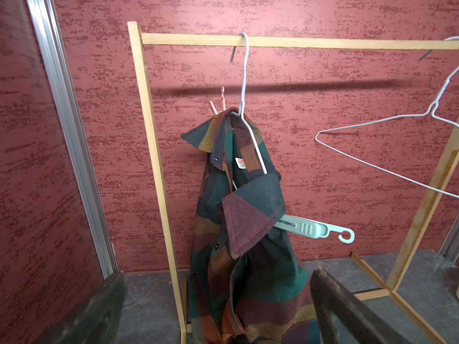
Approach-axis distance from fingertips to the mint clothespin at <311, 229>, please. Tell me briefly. Still 6.7 centimeters.
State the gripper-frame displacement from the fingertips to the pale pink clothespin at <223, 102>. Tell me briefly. Should be 1.4 centimeters right, 1.3 centimeters up and 43.4 centimeters forward.
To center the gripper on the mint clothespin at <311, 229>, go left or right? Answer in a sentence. For the mint clothespin at <311, 229>, it's right.
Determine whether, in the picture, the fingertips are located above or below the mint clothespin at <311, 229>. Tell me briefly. The fingertips appear below the mint clothespin at <311, 229> in the picture.
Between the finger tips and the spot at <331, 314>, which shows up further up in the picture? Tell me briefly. In the picture, the finger tips appear further up.
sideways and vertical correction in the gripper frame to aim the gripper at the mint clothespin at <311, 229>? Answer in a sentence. To line the gripper up with the mint clothespin at <311, 229> in its own frame, it should move 8.2 centimeters right and 3.2 centimeters down.
